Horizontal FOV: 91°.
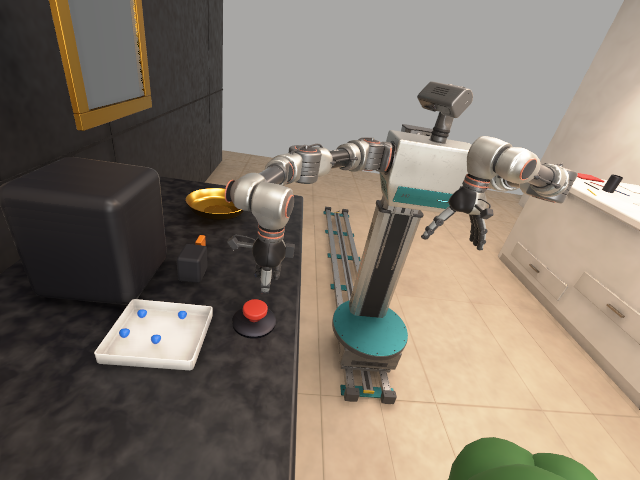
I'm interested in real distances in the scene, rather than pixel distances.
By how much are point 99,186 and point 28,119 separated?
0.832 meters

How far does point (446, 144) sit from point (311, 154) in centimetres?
60.7

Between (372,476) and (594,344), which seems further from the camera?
(594,344)

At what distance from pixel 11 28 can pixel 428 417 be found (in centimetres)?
239.6

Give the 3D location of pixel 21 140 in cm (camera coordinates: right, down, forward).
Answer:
(-112.7, -37.6, 119.0)

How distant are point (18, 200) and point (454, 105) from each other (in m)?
1.227

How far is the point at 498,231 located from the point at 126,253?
13.670ft

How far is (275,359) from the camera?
2.587ft

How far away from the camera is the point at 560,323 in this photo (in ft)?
8.216

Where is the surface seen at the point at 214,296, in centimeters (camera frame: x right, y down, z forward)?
(-31.6, 16.9, 94.4)

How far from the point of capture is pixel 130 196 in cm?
76.0

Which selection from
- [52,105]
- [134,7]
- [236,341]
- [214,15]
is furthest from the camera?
[214,15]

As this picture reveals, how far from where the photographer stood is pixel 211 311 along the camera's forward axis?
2.788 ft

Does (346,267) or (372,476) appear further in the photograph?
(346,267)

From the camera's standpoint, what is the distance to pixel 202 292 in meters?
0.950

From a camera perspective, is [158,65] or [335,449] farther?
[158,65]

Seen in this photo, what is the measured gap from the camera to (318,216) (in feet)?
11.400

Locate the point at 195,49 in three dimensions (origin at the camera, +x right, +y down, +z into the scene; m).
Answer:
(-1.149, -1.759, 2.908)

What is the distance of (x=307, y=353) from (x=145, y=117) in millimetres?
1878

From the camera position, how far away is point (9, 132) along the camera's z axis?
1.136m

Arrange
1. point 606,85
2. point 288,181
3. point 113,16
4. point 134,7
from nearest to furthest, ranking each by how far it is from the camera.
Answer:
point 288,181 < point 113,16 < point 134,7 < point 606,85

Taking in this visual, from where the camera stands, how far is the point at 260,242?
2.302 ft

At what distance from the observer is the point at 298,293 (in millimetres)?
1020
